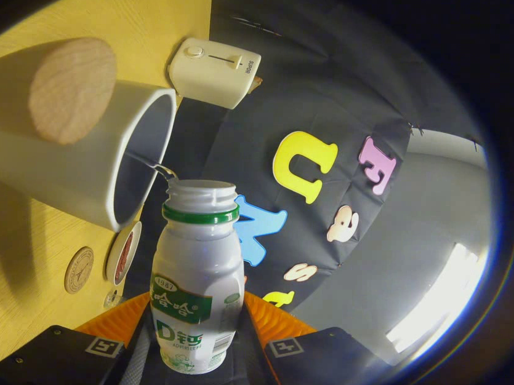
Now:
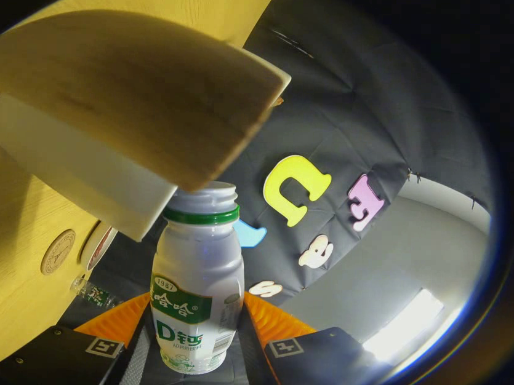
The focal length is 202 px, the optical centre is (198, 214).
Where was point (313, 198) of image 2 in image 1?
[324, 171]
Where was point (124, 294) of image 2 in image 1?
hidden
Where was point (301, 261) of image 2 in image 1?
[330, 237]
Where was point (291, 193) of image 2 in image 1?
[302, 170]
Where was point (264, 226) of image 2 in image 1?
[283, 209]
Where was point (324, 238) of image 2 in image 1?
[347, 208]
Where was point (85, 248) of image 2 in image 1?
[108, 264]
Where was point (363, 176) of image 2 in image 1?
[368, 139]
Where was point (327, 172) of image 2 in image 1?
[331, 142]
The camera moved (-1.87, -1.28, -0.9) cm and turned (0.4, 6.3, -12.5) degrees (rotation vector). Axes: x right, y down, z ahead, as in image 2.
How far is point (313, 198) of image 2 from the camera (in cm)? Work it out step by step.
Match in image 1: (324, 171)
Lens distortion: too large to triangulate
Depth ≈ 89.3 cm
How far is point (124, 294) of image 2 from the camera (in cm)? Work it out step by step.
Match in image 1: hidden, so can't triangulate
Depth ≈ 102.7 cm
